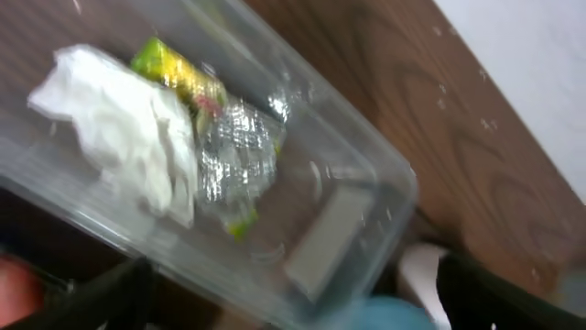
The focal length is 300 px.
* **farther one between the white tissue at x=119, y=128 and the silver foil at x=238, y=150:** silver foil
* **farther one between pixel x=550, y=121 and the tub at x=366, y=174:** pixel x=550, y=121
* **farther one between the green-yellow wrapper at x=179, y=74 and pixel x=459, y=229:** pixel x=459, y=229
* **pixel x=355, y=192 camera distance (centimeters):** 23.8
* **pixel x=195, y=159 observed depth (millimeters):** 217
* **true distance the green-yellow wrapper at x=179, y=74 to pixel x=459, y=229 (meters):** 0.346
